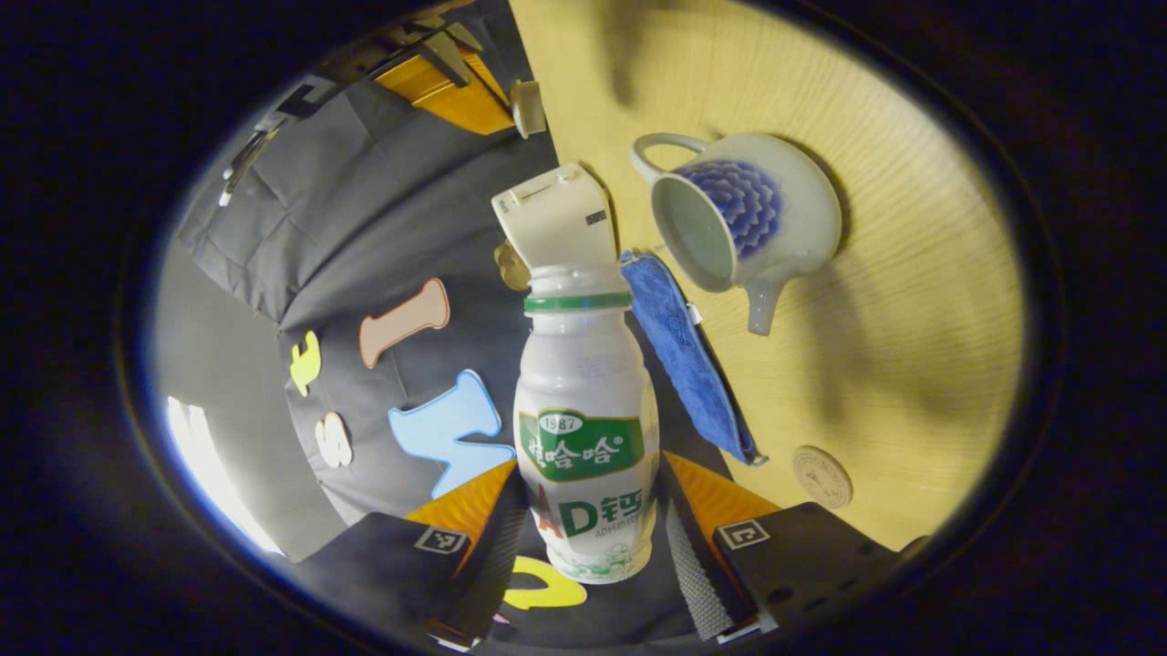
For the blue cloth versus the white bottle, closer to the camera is the white bottle.
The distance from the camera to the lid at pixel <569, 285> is 98 mm.
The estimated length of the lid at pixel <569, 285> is 35 mm.
